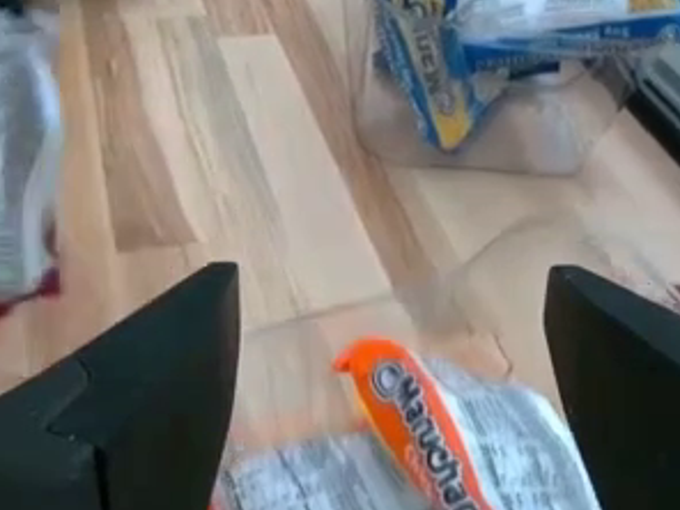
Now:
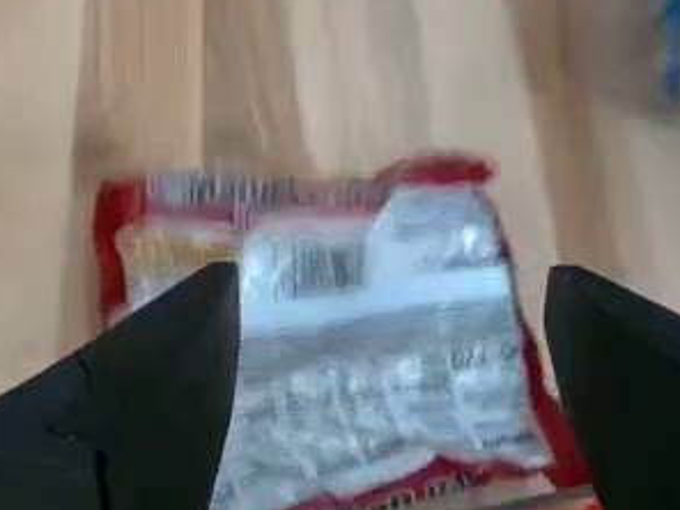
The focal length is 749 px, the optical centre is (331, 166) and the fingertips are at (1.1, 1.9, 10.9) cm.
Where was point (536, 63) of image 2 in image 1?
[342, 151]
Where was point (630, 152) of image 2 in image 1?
[419, 190]
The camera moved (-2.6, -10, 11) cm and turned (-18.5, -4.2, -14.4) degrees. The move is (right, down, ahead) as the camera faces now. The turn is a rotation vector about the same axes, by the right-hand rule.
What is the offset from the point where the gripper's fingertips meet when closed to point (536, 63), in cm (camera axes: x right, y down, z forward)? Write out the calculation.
In image 1: (342, 151)
Lens distortion: small
Corrected for the turn = (342, 151) rotated by (18.5, 4.2, 14.4) degrees = (435, -89)
Shift in y = -89 - 63 = -152 px
Pixels from centre = -89 - 166 = -255 px
Depth = (focal length · move down - pixels from centre · move ahead) / shift = (749 · (-10) - (-255) · 11) / (-152) = (-7490 - (-2805)) / (-152) = -4685 / (-152) = 30.8 cm
Right of the camera = (x - centre x) · depth / focal length = (536 - 331) · 30.8 / 749 = 8.4 cm
Down from the camera = (y - centre y) · depth / focal length = (63 - 166) · 30.8 / 749 = -4.2 cm
Offset = (right, down, depth) - fingertips = (8.4, -4.2, 30.8) - (1.1, 1.9, 10.9) = (7.3, -6.1, 19.9) cm
Between the fingers? no
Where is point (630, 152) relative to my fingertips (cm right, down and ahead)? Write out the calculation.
In image 1: (419, 190)
Lens distortion: small
Corrected for the turn = (419, 190) rotated by (18.5, 4.2, 14.4) degrees = (502, -27)
Shift in y = -27 - 152 = -179 px
Pixels from centre = -27 - 166 = -193 px
Depth = (focal length · move down - pixels from centre · move ahead) / shift = (749 · (-10) - (-193) · 11) / (-179) = (-7490 - (-2123)) / (-179) = -5367 / (-179) = 30.0 cm
Right of the camera = (x - centre x) · depth / focal length = (630 - 331) · 30.0 / 749 = 12.0 cm
Down from the camera = (y - centre y) · depth / focal length = (152 - 166) · 30.0 / 749 = -0.6 cm
Offset = (right, down, depth) - fingertips = (12.0, -0.6, 30.0) - (1.1, 1.9, 10.9) = (10.9, -2.5, 19.1) cm
Between the fingers? no
